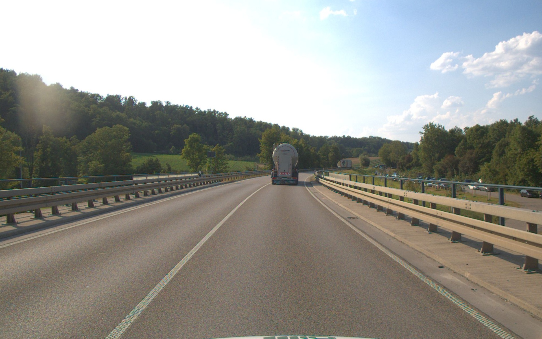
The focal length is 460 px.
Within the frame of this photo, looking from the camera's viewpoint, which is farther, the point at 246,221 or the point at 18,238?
the point at 246,221

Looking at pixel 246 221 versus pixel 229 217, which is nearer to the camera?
pixel 246 221

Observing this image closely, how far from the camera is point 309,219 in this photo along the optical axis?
14144 millimetres

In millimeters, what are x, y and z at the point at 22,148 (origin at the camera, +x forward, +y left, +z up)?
(39047, 21676, 1504)

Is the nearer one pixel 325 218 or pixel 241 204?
pixel 325 218

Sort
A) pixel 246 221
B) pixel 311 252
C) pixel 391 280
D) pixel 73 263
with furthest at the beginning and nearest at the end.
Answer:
pixel 246 221
pixel 311 252
pixel 73 263
pixel 391 280

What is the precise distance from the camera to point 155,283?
6.11 m

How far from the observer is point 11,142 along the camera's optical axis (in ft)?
127

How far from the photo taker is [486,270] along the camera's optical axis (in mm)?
6666

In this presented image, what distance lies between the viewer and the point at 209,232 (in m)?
10.9

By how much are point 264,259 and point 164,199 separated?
48.7ft

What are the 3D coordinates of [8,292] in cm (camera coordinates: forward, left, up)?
(559, 327, -147)

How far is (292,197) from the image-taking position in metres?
24.7

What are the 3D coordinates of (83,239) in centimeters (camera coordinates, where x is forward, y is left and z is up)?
(975, 412, -147)

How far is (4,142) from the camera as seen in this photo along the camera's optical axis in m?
43.0

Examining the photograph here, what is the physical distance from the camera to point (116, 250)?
8.58 metres

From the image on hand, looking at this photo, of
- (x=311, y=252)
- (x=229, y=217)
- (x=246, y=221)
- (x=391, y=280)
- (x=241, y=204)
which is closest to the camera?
(x=391, y=280)

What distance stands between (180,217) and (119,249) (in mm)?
5686

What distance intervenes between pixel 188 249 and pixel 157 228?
331 centimetres

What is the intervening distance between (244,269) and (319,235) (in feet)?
13.3

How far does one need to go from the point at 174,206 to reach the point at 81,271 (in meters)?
11.5

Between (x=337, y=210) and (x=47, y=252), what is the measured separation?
1117 cm

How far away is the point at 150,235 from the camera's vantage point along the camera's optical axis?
34.2 ft
